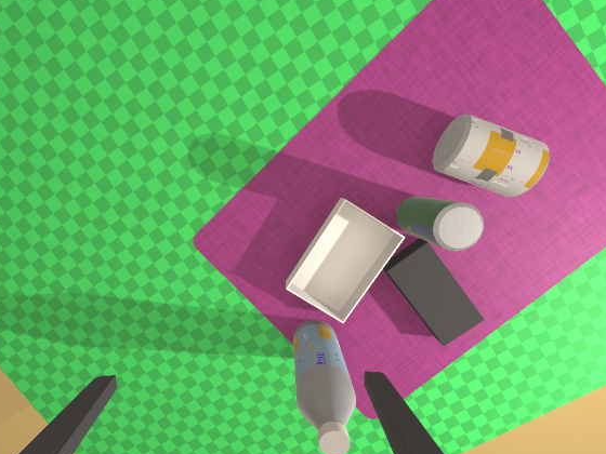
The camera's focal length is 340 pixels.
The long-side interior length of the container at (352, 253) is 146 mm.
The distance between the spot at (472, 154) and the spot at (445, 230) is 116 mm.
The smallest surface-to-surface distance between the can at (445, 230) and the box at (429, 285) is 9 mm.
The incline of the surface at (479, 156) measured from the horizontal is 17°.
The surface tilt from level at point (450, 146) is 89°.
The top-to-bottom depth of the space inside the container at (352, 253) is 36 mm.
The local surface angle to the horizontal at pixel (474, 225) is 0°.
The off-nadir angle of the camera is 9°.
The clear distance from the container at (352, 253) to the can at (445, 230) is 8 mm.
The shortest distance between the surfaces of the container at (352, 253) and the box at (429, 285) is 9 mm.
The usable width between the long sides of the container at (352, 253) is 94 mm.
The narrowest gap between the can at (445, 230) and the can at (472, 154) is 35 mm.
